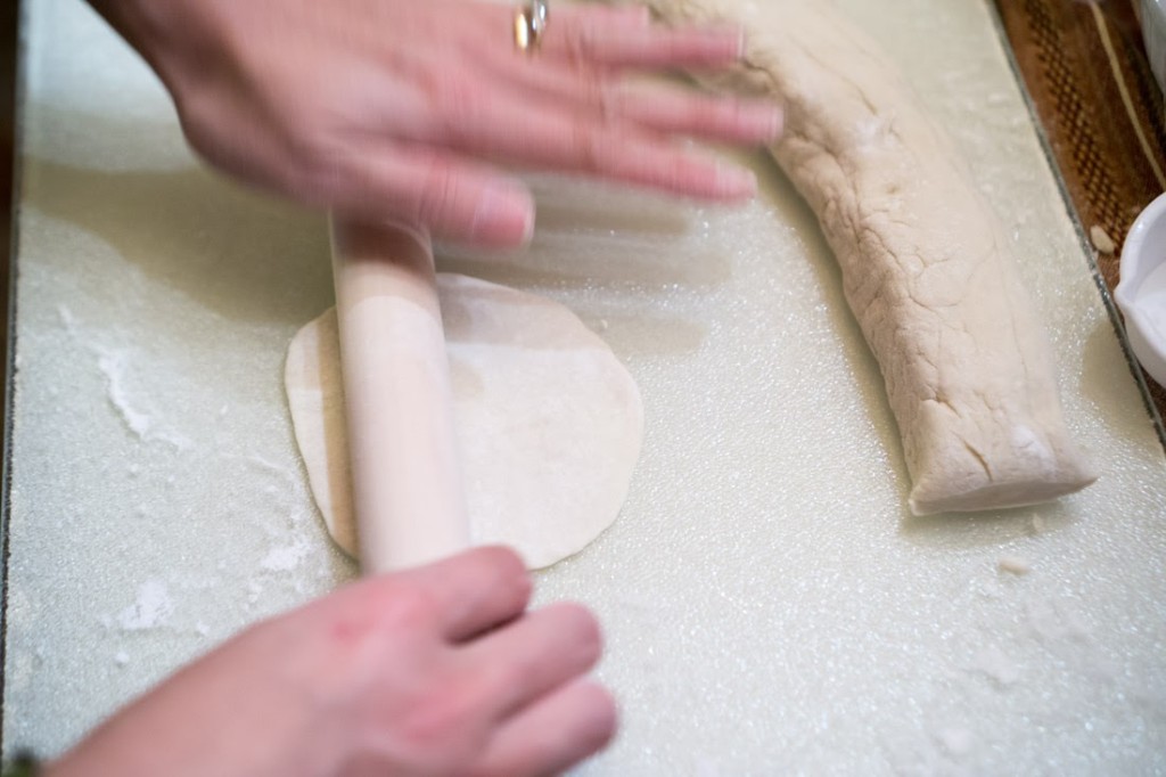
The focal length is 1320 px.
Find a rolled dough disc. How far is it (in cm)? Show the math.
Position in the image: (501, 417)
Edges: (288, 389), (641, 441)
Size in pixels = √((641 - 288)² + (441 - 389)²) = 357 px
Real size ≈ 9.3 cm
Distance = focal length × real size / size in pixels = 1320 × 9.3 / 357 = 34.4 cm
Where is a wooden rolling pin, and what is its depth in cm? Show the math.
Position in the image: (395, 395)
Edges: (378, 225), (417, 564)
Size in pixels = √((417 - 378)² + (564 - 225)²) = 341 px
Real size ≈ 8.1 cm
Distance = focal length × real size / size in pixels = 1320 × 8.1 / 341 = 31.4 cm
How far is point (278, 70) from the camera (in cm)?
30.7
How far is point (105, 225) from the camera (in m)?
0.380
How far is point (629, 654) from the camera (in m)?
0.329
